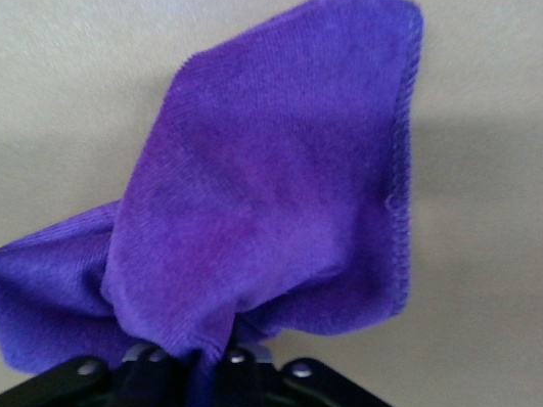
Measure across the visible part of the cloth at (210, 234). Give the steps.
True span ≈ 17.5 cm
Opposite edges: (3, 357), (408, 118)
Span in the image = sqrt((408 - 3)^2 + (357 - 118)^2) = 470 px
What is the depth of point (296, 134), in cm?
13.7
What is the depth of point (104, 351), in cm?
14.7
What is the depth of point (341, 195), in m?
0.141
